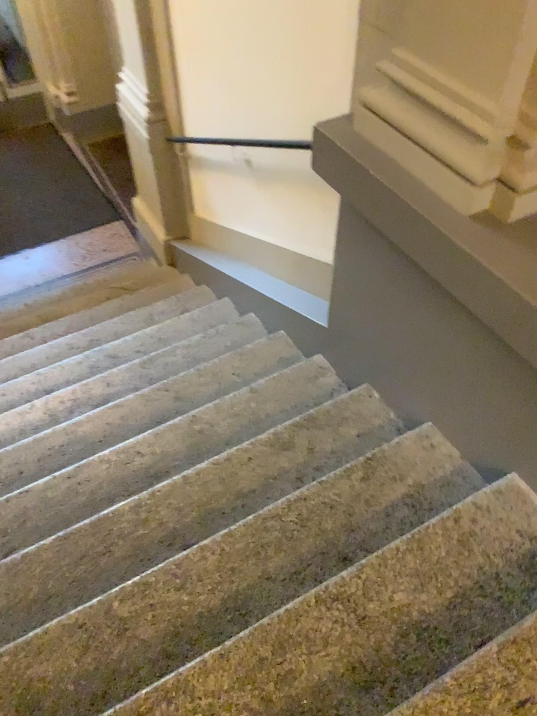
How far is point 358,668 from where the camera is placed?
4.59 ft

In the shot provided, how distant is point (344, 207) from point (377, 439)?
84 centimetres

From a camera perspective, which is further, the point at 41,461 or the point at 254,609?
the point at 41,461

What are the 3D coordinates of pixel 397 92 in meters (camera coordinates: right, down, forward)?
(0.37, -0.74, 1.69)

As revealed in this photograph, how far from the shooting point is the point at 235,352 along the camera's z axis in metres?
2.98

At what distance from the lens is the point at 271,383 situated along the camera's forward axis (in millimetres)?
2619

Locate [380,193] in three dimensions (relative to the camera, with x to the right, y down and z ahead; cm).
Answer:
(32, -44, 166)

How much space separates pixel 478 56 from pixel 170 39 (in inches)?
98.0

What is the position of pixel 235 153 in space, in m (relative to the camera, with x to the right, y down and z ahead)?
(-0.17, -1.04, 3.12)

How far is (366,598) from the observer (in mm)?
1505

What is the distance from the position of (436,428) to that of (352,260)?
2.15 feet

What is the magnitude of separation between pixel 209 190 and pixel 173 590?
253 cm

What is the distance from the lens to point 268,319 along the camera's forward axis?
300 centimetres

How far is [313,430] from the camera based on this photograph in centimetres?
220

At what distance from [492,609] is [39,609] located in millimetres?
1294

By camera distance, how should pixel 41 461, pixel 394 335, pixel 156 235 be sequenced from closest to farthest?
pixel 394 335, pixel 41 461, pixel 156 235

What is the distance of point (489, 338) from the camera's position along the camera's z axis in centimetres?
158

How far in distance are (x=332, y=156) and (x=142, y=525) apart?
1339mm

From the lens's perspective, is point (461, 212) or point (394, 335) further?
point (394, 335)

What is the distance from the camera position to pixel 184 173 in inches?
152

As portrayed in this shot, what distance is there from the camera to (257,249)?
3252 millimetres

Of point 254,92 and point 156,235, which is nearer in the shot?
point 254,92

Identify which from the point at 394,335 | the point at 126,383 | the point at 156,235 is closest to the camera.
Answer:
the point at 394,335
